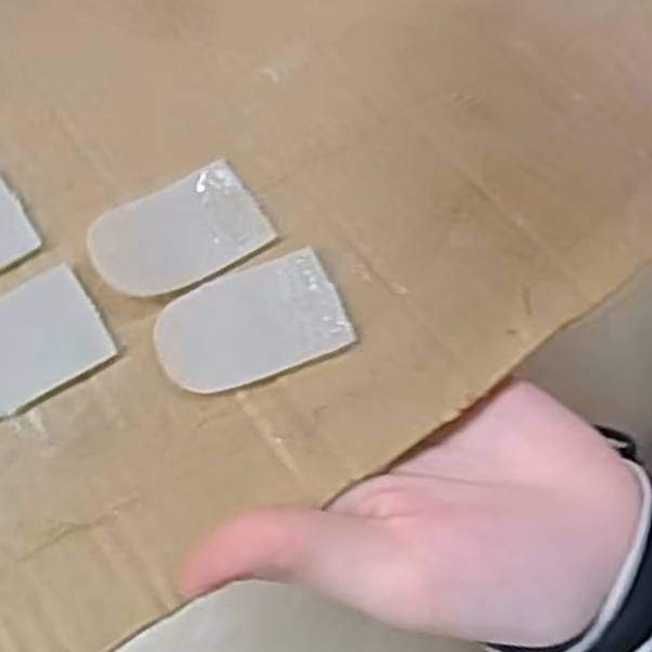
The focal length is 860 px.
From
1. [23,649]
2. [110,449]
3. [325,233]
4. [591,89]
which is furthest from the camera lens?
[591,89]

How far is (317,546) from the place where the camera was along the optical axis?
20.5cm

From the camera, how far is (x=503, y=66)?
28.9cm

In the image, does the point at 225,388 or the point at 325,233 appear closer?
the point at 225,388

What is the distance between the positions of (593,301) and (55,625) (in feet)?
0.549

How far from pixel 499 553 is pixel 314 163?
12.5 centimetres

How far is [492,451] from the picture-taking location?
0.788ft

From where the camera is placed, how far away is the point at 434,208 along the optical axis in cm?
26.4

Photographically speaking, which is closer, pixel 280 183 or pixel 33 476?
pixel 33 476

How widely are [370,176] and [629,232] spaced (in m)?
0.078

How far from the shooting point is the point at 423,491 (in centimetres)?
22.6

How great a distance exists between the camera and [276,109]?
0.273 metres

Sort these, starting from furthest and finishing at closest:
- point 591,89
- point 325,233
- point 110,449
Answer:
point 591,89, point 325,233, point 110,449

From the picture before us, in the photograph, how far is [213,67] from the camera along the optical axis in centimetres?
27.7

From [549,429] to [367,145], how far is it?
101 millimetres

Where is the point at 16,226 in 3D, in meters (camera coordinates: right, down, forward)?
(-0.092, -0.029, 0.247)

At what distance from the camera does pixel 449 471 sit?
0.235m

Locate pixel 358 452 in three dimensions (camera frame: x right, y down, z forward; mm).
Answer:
(8, 33, 229)

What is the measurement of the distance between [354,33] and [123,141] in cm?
8.7

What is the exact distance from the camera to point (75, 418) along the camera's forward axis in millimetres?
229

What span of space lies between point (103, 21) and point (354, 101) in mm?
90

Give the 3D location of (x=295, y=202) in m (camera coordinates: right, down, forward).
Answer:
(-0.010, -0.038, 0.261)

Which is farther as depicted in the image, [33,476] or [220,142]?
[220,142]
